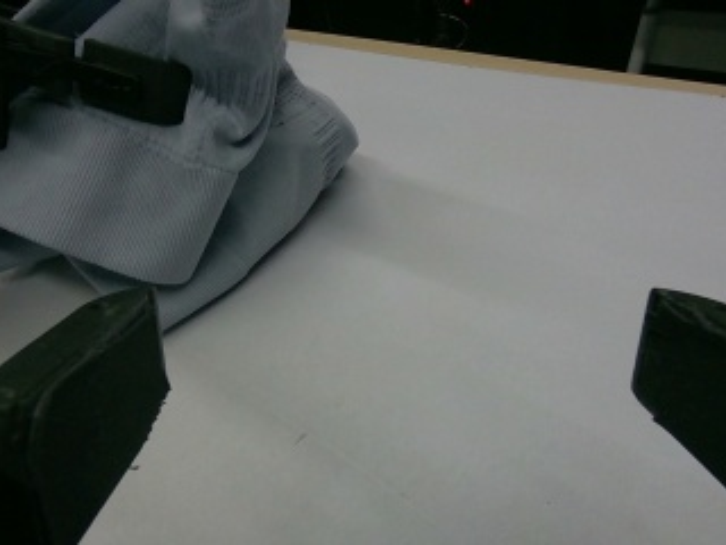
**Need the farther of the spot at pixel (107, 323) and the spot at pixel (280, 328) from the camera.**
the spot at pixel (280, 328)

**Out of the spot at pixel (382, 437) and the garment at (155, 180), which is closer in?**
the spot at pixel (382, 437)

**Could you estimate how far the spot at pixel (543, 44) is from the camera?**
about 64.2 inches

**Q: distance between the spot at pixel (382, 437) and the garment at (155, 180)?**
about 5.6 inches

